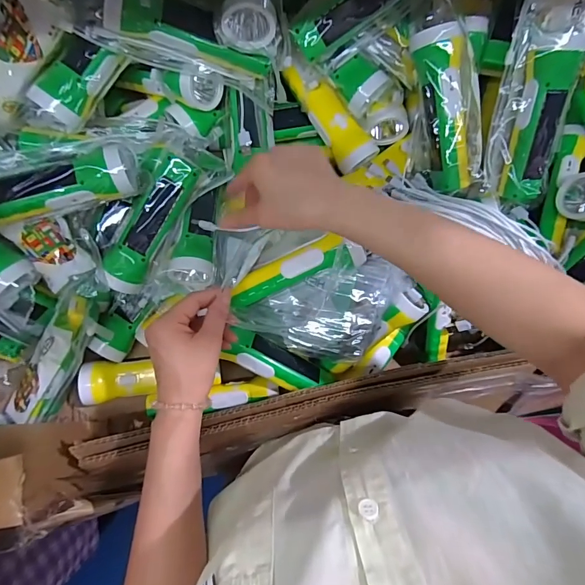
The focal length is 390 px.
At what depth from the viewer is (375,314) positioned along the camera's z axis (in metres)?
0.44

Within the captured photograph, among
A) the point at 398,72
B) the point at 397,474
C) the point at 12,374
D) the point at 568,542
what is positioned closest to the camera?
the point at 568,542

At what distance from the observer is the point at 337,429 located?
1.122 feet

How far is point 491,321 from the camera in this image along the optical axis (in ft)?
0.97

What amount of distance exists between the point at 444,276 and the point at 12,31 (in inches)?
17.96

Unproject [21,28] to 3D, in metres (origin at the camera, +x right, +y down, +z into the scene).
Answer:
(-0.256, -0.250, 0.368)

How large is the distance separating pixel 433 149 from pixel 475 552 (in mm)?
390

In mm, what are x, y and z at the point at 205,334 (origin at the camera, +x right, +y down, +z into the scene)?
(-78, 38, 356)

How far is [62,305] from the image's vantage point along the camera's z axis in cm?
45.5

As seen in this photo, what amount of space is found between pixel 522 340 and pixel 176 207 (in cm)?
36.0

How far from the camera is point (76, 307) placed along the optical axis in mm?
451

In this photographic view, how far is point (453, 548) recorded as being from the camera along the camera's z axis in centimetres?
19.3

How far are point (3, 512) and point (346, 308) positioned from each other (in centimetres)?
36.3

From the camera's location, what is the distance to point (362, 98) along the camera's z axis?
1.441 ft

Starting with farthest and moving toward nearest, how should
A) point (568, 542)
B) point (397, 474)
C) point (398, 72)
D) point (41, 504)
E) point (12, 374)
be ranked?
1. point (12, 374)
2. point (398, 72)
3. point (41, 504)
4. point (397, 474)
5. point (568, 542)

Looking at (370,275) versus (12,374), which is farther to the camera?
(12,374)

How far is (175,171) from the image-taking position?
0.42 m

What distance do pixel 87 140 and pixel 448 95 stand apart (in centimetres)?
39.0

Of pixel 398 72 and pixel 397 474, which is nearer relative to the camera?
pixel 397 474

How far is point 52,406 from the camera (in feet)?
1.57

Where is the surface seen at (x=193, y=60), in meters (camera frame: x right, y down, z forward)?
(-0.105, -0.247, 0.414)

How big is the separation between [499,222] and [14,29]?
517mm

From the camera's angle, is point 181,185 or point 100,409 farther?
point 100,409
